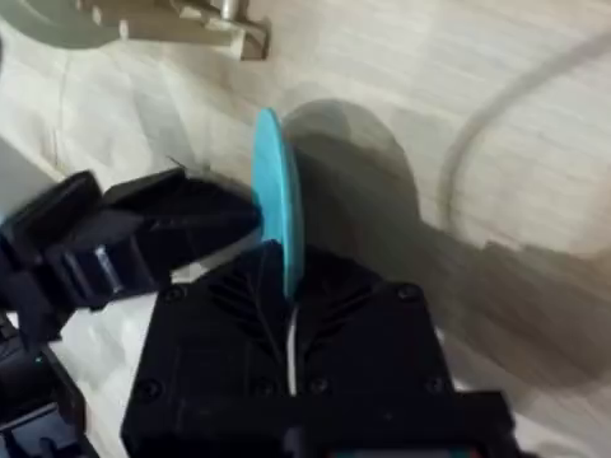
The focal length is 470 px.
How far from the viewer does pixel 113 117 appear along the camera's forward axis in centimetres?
37.0

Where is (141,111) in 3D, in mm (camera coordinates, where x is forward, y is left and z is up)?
(339, 121, 87)

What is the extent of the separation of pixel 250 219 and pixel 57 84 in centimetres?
30.3

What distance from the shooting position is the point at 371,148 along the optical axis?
0.214 m

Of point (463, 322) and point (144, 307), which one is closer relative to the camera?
point (463, 322)

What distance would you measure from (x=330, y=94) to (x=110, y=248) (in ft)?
0.423

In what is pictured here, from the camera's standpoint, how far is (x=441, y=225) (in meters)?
0.200

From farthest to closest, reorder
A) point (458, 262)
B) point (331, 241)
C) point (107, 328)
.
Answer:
point (107, 328), point (331, 241), point (458, 262)

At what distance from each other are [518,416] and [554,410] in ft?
0.051

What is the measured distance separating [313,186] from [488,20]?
0.109m

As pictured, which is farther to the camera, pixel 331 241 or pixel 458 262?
pixel 331 241

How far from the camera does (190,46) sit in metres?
0.284

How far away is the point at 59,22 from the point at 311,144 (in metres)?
0.139

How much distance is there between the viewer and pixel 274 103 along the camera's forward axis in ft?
0.814

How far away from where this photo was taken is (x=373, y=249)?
0.227 metres

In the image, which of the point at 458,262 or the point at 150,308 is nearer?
the point at 458,262

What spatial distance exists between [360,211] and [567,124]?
0.309 ft

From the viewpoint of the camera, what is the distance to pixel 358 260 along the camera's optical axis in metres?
0.234

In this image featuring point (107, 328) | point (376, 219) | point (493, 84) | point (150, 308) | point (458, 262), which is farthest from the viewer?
point (107, 328)

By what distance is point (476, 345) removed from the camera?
7.95 inches

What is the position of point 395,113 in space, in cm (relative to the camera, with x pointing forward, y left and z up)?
(20.2, -3.9, 5.0)

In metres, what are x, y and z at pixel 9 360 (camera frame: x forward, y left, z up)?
(0.610, 0.397, -0.177)

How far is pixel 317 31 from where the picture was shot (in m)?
0.219
